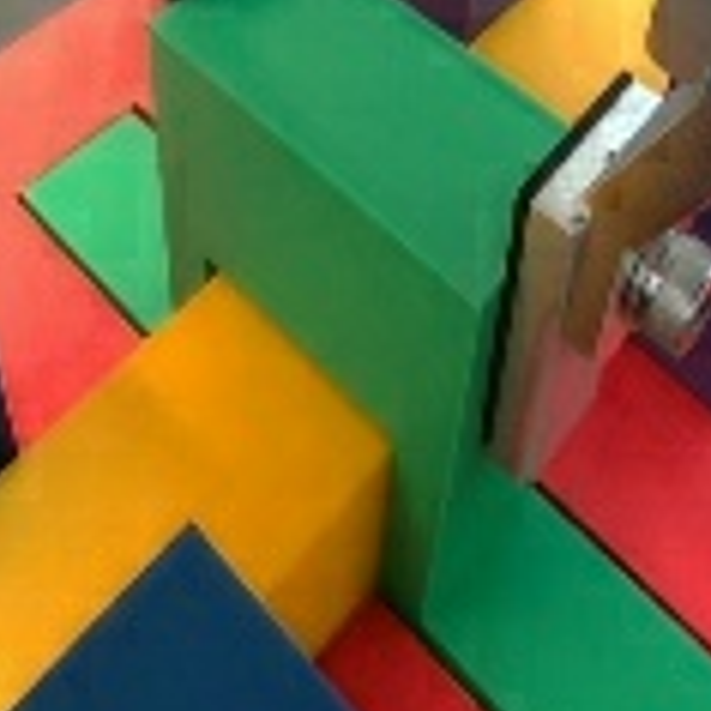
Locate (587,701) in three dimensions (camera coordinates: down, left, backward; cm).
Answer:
(4.1, -3.6, -14.6)

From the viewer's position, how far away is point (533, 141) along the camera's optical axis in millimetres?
127

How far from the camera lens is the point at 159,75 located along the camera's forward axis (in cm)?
13.9

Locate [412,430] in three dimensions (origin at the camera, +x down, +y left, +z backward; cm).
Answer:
(0.8, -0.8, -13.0)

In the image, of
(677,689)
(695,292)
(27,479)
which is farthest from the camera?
(677,689)

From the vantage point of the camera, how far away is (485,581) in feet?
0.509

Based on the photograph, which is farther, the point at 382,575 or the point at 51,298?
the point at 51,298

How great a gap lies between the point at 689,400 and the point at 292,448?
0.087 meters

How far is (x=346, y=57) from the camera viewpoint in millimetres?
134

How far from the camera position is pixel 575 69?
0.183 m

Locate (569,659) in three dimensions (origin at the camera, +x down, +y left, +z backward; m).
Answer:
(0.036, -0.034, -0.149)

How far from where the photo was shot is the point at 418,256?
11.4cm

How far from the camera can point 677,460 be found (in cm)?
17.4

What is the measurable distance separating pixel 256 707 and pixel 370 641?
0.227 ft

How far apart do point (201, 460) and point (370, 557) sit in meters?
0.032

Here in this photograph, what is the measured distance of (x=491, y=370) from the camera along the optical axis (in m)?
0.122

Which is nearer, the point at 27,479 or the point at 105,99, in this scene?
the point at 27,479

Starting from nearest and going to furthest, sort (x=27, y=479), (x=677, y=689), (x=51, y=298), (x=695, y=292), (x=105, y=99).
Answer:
(x=695, y=292) → (x=27, y=479) → (x=677, y=689) → (x=51, y=298) → (x=105, y=99)

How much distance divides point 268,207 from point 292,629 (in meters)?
0.046

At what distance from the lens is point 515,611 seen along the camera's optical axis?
15.3 cm

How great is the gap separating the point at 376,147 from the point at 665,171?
3.9 cm

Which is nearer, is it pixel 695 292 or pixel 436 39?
pixel 695 292

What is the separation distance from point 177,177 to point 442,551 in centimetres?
6.0
